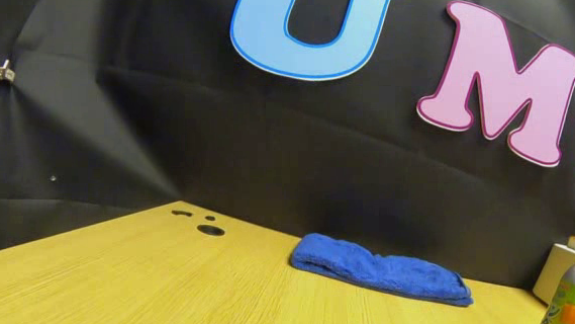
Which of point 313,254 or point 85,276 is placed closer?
point 85,276

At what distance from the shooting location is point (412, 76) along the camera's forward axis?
640 millimetres

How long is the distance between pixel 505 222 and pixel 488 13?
1.883ft

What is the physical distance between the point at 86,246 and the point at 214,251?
0.228 meters

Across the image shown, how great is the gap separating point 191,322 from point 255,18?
651 mm

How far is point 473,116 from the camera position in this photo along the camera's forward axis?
0.626 metres

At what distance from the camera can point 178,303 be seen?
12.69 inches

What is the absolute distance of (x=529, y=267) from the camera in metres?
0.645

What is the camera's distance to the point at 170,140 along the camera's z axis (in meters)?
0.739

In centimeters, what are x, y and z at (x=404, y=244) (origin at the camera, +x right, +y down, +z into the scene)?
(26.9, 21.2, 69.7)

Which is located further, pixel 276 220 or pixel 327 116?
pixel 276 220

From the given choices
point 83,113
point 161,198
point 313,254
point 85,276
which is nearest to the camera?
point 85,276

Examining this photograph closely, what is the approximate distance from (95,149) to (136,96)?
0.566 feet

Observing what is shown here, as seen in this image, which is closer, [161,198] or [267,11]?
[267,11]

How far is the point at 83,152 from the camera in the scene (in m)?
0.679

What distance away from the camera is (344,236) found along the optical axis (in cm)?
72.2

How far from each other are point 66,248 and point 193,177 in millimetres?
435

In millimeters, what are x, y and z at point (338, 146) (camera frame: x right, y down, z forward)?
(106, -39, 692)

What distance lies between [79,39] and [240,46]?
39.7 cm

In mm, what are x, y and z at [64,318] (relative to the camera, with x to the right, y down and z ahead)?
(-210, 148, 212)

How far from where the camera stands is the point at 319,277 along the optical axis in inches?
21.07

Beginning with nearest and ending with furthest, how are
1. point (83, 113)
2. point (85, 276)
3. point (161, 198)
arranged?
point (85, 276) < point (83, 113) < point (161, 198)

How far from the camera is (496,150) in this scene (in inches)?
24.62
